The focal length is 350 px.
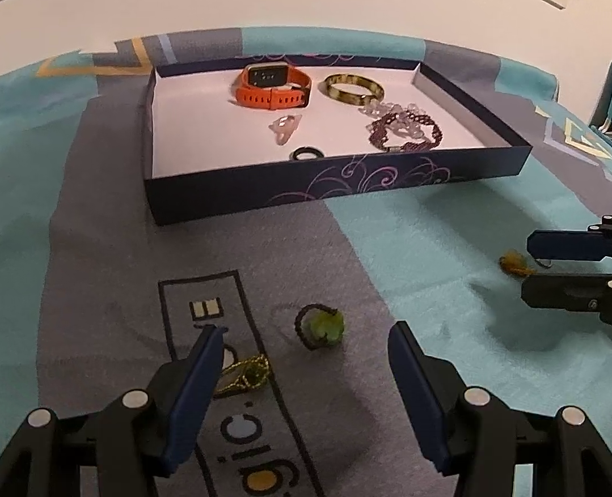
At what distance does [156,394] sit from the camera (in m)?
0.077

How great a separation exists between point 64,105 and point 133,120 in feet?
0.405

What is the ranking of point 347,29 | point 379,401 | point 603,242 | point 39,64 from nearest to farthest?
point 379,401 < point 603,242 < point 39,64 < point 347,29

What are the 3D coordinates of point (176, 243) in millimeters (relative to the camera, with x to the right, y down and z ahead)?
(-68, -2, 176)

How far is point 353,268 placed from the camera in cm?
17.9

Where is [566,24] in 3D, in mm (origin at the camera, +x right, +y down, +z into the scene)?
(527, -446, 440)

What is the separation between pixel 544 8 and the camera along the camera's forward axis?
16.06 inches

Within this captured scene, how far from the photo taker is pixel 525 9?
0.406 metres

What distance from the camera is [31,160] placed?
0.694ft

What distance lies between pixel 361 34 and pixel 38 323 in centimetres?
44.6

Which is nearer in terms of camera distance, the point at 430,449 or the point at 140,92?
the point at 430,449

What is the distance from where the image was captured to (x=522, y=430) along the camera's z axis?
6.4cm

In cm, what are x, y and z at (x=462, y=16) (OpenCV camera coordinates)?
(23.7, -34.8, 40.2)

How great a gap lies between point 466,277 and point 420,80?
285mm

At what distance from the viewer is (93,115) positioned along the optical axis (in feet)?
0.844

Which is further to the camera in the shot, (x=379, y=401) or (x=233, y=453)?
(x=379, y=401)

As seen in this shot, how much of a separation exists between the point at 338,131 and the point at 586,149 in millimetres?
378

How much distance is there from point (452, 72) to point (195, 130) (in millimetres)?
408

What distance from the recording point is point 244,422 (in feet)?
0.397

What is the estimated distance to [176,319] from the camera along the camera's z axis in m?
0.147

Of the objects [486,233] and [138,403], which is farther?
[486,233]

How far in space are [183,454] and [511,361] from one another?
155 mm

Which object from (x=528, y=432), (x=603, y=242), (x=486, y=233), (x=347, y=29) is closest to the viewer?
(x=528, y=432)
